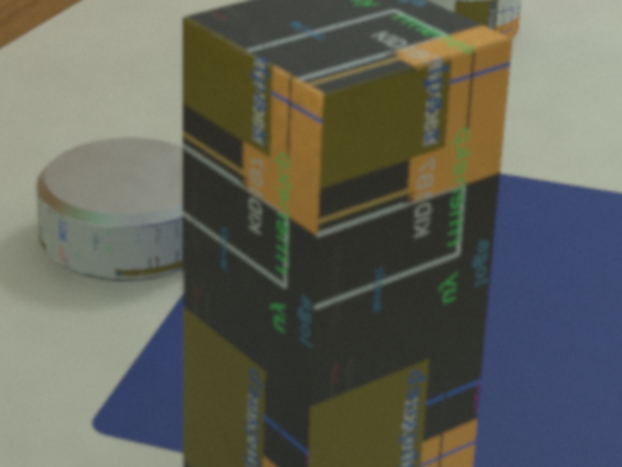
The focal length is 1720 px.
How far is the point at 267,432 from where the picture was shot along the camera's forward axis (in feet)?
1.80

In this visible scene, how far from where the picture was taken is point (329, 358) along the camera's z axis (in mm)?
519

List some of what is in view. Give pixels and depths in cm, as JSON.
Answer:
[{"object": "box", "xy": [336, 282], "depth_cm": 50.7}]

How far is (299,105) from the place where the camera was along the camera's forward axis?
1.583 feet

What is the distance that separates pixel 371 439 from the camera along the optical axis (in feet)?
1.80

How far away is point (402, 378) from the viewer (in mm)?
544

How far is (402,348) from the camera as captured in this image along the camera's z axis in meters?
0.54

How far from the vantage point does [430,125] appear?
0.50 metres

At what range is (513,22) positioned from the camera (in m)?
1.02

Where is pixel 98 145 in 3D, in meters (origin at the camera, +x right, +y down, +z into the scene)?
(-0.102, -0.042, 0.817)

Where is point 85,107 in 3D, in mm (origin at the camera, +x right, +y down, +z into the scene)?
(-124, -69, 936)
